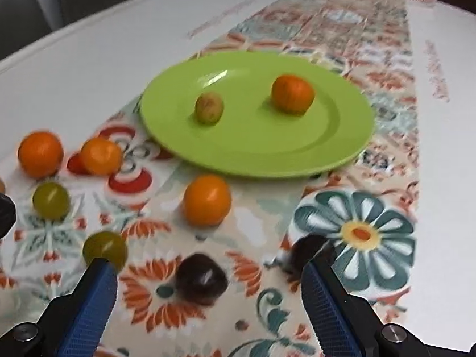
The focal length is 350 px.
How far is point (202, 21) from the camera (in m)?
0.564
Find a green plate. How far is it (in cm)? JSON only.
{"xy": [256, 140], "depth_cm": 29.8}
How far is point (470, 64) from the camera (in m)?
0.487
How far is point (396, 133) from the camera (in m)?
0.314
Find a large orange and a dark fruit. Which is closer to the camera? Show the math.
Large orange: at (208, 199), depth ≈ 22.0 cm
Dark fruit: at (202, 281), depth ≈ 18.1 cm
Depths: 18.1 < 22.0
Closer: dark fruit
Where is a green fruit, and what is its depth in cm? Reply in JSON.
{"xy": [50, 199], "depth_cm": 22.7}
